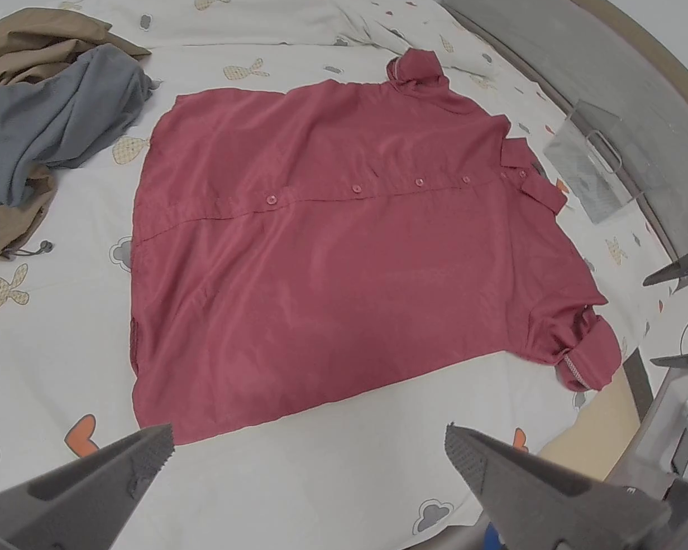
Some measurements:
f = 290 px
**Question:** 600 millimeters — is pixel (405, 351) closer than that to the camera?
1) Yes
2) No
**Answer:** 1

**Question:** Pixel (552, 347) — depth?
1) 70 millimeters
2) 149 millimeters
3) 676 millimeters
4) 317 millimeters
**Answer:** 4

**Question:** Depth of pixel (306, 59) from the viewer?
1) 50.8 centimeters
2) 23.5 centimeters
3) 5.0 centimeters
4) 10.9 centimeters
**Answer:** 1

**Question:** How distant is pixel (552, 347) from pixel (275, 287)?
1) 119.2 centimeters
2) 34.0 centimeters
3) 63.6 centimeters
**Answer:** 2

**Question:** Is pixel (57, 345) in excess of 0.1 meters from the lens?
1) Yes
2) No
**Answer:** 1

